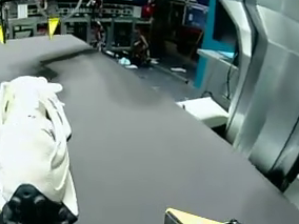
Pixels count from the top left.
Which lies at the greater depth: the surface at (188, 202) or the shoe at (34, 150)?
The surface at (188, 202), it's more distant.
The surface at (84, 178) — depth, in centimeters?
27.1 centimeters.
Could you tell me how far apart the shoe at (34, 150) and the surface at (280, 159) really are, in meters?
Best guess: 0.760 meters.
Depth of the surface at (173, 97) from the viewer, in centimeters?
Approximately 245.1 centimeters.
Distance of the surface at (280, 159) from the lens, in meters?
I'd say 0.664 meters.
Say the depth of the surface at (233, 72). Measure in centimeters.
Looks like 115.8 centimeters.
